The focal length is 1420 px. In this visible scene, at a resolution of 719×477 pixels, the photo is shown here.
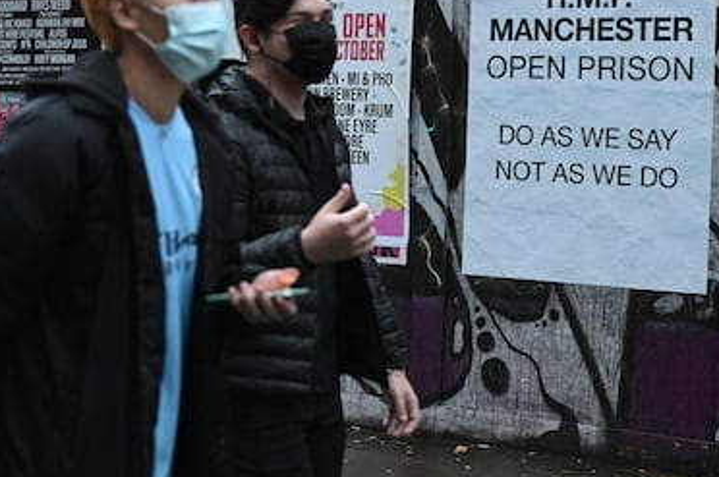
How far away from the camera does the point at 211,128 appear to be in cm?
306

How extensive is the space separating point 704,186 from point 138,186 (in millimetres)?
4349

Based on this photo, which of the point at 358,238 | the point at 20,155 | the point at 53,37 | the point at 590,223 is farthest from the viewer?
the point at 53,37

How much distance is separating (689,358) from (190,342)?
4.14 metres

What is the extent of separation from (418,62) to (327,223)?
4.18 m

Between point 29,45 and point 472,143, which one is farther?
point 29,45

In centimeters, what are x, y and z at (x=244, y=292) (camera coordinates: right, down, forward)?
(-24, 11, 296)

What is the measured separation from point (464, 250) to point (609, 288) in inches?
30.5

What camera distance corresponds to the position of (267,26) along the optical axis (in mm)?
3676

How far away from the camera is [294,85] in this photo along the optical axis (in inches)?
147

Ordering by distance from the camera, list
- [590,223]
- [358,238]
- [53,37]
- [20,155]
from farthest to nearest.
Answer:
[53,37], [590,223], [358,238], [20,155]

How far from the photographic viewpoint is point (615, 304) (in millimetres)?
6742

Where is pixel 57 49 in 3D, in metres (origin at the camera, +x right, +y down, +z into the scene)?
(-1.78, -1.11, 8.27)

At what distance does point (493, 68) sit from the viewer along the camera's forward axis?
7.01 metres

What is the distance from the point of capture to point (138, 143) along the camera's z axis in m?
2.70

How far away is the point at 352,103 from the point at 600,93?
1.34m

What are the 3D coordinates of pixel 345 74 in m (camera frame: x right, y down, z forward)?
(-0.08, -0.86, 7.39)

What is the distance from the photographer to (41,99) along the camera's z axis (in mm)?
2684

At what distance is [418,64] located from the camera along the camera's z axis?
7230mm

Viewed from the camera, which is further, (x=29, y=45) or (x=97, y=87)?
(x=29, y=45)

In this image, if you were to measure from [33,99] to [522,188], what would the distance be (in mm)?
4471

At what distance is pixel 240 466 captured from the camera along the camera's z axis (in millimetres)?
3441

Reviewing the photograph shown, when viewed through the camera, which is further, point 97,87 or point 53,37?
point 53,37
